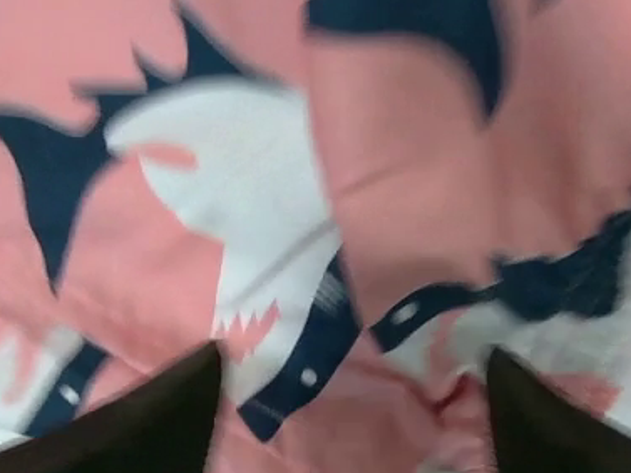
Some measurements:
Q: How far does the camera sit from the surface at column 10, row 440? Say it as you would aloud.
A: two hundred forty-one millimetres
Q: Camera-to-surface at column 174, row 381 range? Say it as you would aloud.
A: one hundred twenty-three millimetres
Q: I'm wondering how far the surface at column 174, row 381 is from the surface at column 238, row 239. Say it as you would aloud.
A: seventy-seven millimetres
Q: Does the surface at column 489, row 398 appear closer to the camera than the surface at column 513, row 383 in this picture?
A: no
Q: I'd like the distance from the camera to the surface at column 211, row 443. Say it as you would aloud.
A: one hundred forty-five millimetres
